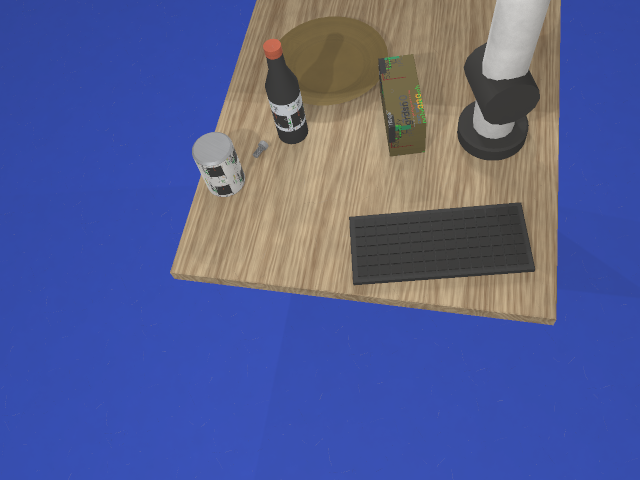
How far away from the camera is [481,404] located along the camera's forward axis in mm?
1900

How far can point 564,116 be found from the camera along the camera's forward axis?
235.7 cm

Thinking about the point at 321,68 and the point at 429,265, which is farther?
the point at 321,68

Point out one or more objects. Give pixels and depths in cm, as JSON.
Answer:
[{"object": "keyboard", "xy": [440, 244], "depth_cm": 109.6}, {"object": "can", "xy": [218, 164], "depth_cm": 112.2}]

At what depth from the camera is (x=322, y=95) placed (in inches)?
51.01

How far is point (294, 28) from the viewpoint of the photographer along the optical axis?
1373mm

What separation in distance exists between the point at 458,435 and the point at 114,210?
1.445 metres

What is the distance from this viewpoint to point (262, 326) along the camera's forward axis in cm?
210.0

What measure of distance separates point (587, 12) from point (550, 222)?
6.063 ft

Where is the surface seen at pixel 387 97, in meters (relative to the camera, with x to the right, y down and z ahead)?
(0.123, -0.259, 1.170)

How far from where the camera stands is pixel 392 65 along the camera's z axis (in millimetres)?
1205

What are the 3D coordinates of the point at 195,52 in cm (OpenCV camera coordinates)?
(-52.9, -79.7, 273.6)

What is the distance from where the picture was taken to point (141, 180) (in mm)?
2443

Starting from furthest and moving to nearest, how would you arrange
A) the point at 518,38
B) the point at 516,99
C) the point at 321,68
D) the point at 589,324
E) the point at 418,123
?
the point at 589,324
the point at 321,68
the point at 418,123
the point at 516,99
the point at 518,38

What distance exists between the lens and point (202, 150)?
1.134m

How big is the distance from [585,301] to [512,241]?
3.531ft

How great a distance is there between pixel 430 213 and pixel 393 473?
1.006 m

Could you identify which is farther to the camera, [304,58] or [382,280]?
[304,58]
